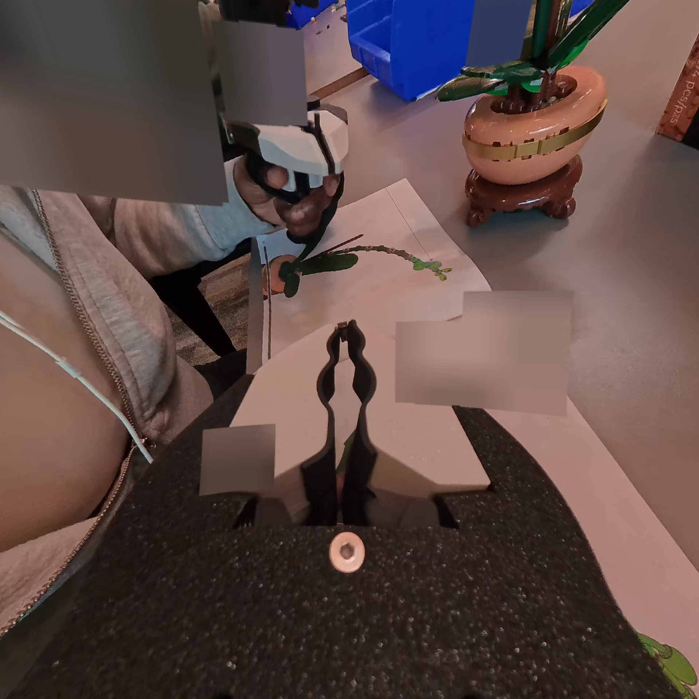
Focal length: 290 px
How far does the camera sit from the open instruction booklet near [378, 294]?
around 0.24 m
How far is pixel [671, 76] from me, looking through this camera?
around 0.26 m
Let me know the depth of the blue bin near [416, 45].
around 0.37 m
From where the camera sits, does pixel [143, 375] lie nearer than the brick-built pink pot near [533, 143]? Return a boolean.
false
distance from camera to the grey table near [623, 303]?
around 0.17 m
Find the distance between pixel [143, 336] and the camera.
around 0.23 m
Is pixel [328, 161] nearer to the point the photo was taken from than pixel [255, 243]? Return a boolean.
true
